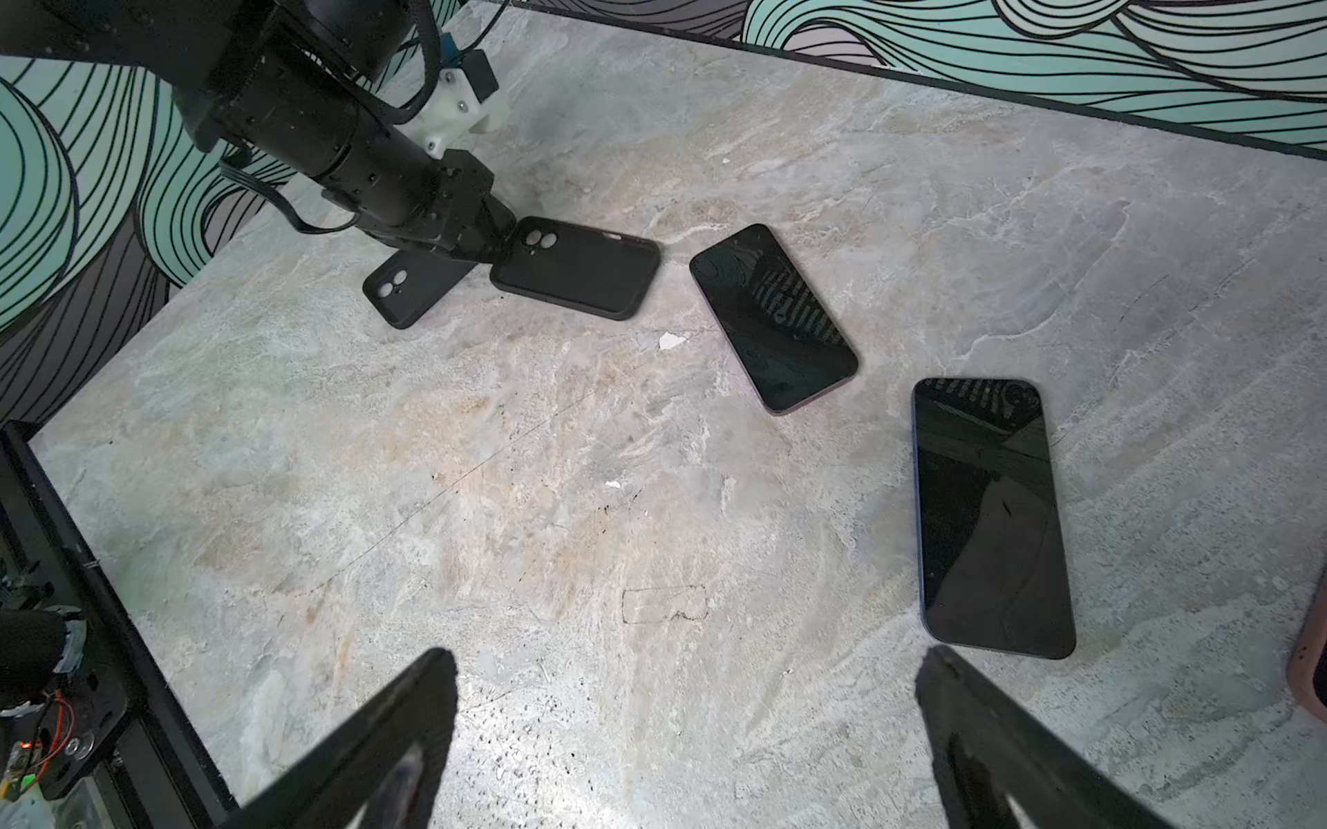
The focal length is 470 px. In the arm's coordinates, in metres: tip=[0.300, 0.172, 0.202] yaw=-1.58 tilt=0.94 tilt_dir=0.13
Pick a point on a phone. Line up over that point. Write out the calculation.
Phone: pixel (795, 352)
Going straight down, the gripper lands at: (742, 660)
Offset right in the image ≈ 0.049 m
Offset up in the image ≈ 0.181 m
Image right, in the arm's axes = (cos(yaw), sin(yaw)) = (cos(-1.58), sin(-1.58)) = (-0.009, -1.000)
Image up, in the arm's axes = (-sin(yaw), cos(yaw)) = (1.000, -0.009)
Move = offset right · image right + offset up · image up = 0.049 · (-0.009, -1.000) + 0.181 · (1.000, -0.009) = (0.181, -0.051) m
Target = tip + move = (0.300, 0.172) + (0.181, -0.051) = (0.481, 0.121) m
Distance to move = √(0.181² + (-0.051)²) = 0.188 m
Already lined up (within 0.02 m)? 0.188 ≥ 0.02, so no
